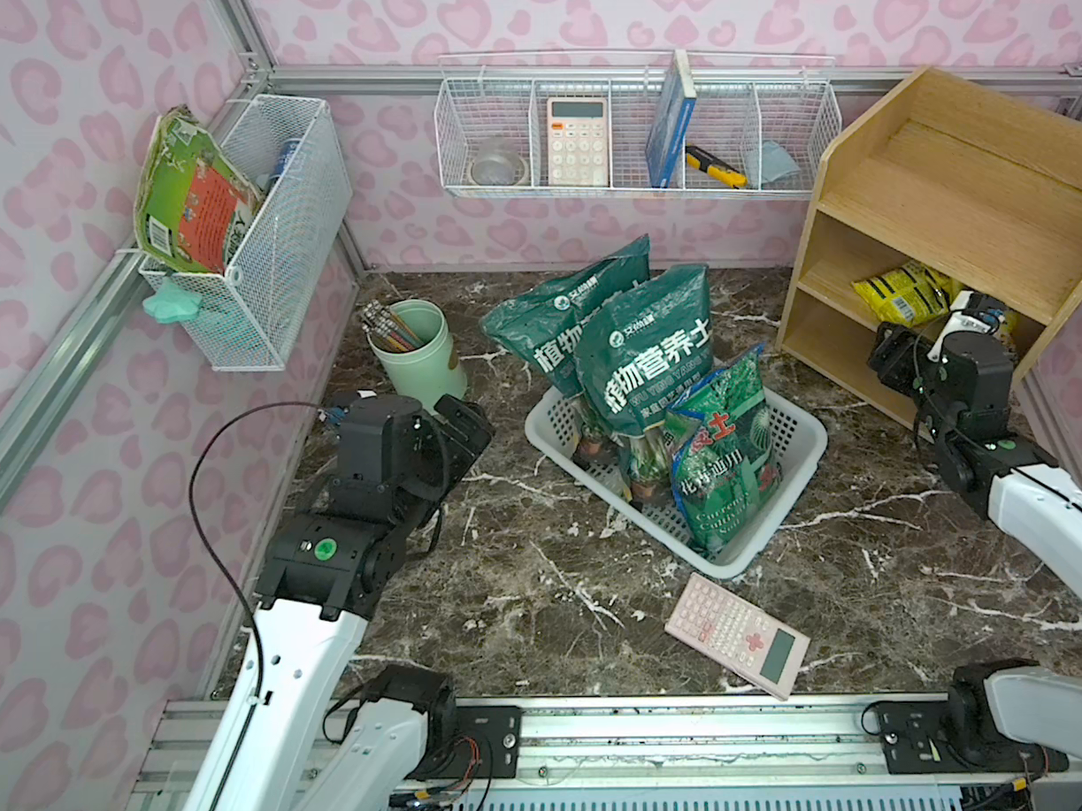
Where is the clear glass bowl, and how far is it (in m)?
(485, 170), 0.984 m
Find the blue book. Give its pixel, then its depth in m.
(671, 120), 0.881 m
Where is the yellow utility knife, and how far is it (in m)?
(717, 168), 0.988 m
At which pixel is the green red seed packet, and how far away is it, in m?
(194, 205), 0.748 m
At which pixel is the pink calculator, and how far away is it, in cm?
(744, 638), 80.9 cm
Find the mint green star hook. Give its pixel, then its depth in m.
(169, 304), 0.636 m
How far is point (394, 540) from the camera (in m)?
0.511
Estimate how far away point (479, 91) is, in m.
0.953
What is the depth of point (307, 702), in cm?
43.6
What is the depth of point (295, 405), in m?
0.617
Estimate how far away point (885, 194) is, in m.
0.869
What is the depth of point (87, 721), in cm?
67.5
